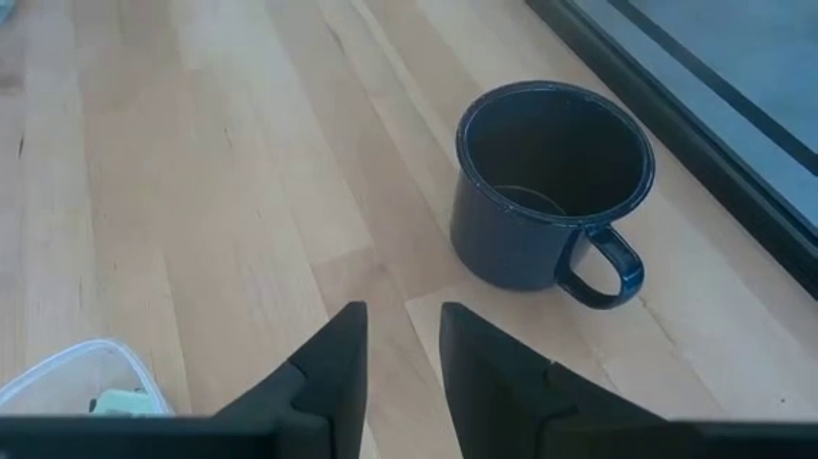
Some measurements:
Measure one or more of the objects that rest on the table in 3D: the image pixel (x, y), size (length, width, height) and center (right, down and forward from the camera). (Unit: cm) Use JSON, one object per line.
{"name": "dark blue enamel mug", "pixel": [548, 168], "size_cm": [12.3, 9.7, 8.8], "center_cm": [8.5, -1.4, 29.5]}

